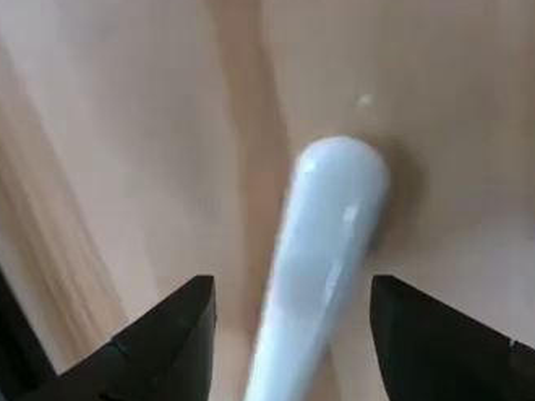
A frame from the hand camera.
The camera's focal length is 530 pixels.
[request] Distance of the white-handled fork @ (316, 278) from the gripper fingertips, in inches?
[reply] ~0.2 inches
